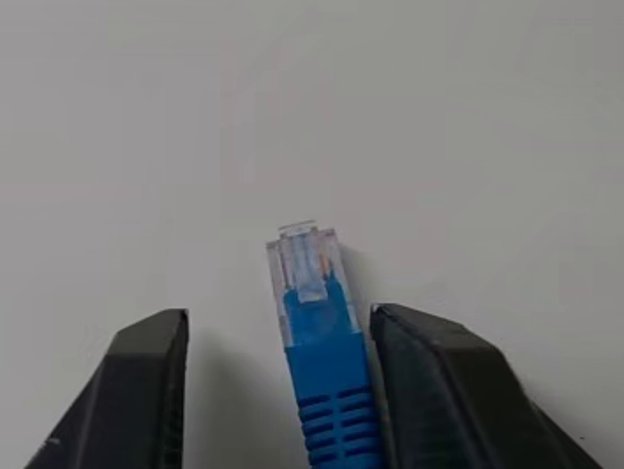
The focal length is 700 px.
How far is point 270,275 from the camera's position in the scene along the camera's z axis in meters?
0.117

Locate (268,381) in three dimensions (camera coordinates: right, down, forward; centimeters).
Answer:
(-0.7, 2.3, 10.9)

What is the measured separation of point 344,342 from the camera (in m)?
0.099

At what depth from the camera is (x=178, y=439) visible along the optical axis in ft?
0.252

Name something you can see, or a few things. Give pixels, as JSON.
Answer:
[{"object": "blue Ethernet cable", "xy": [335, 408]}]

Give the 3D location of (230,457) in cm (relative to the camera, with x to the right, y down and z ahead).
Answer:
(-1.2, 3.3, 10.1)

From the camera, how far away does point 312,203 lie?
0.432ft

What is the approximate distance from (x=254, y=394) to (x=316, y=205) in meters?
0.040

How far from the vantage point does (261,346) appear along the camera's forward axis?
0.113m

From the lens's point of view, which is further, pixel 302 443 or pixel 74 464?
pixel 302 443

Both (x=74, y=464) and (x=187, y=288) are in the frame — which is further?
(x=187, y=288)

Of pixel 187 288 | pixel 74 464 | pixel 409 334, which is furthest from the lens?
pixel 187 288

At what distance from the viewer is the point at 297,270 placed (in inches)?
4.42

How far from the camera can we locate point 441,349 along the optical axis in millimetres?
76

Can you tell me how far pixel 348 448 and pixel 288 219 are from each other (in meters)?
0.050

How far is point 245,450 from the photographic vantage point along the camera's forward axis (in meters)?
0.102

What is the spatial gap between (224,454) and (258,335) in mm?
21
